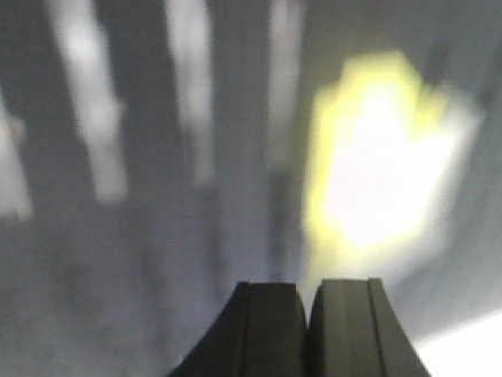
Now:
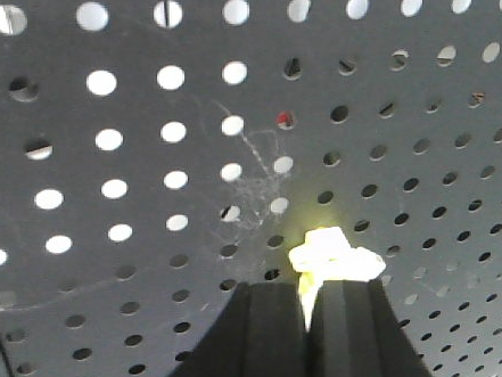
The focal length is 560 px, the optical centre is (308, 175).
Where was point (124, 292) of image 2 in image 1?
[30, 161]
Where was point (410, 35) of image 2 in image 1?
out of view
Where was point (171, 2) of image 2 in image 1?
out of view
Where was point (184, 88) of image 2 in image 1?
out of view
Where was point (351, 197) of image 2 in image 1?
out of view
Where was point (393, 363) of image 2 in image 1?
on the gripper
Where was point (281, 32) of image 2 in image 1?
out of view
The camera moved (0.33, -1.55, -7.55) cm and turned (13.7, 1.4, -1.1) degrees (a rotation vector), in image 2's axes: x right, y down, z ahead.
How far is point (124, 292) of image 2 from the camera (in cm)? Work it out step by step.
Same point in image 1: (30, 161)
Lens distortion: small
Corrected for the turn = (30, 161) rotated by (-13.7, -1.4, 1.1) degrees = (5, 292)
Disparity in x = 5 − 124 = -119 px
Pixels from centre = 5 − 308 = -303 px
Depth = (focal length × move right − pixels from centre × move ahead) ÷ disparity = (560 × 0.33 − (-303) × (-7.55)) ÷ (-119) = (184.8 − 2287.65) ÷ (-119) = -2102.85 ÷ (-119) = 17.7 cm
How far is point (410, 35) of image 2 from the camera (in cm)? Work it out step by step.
Same point in image 1: out of view, so can't triangulate
Depth by eye ≈ 16.1 cm
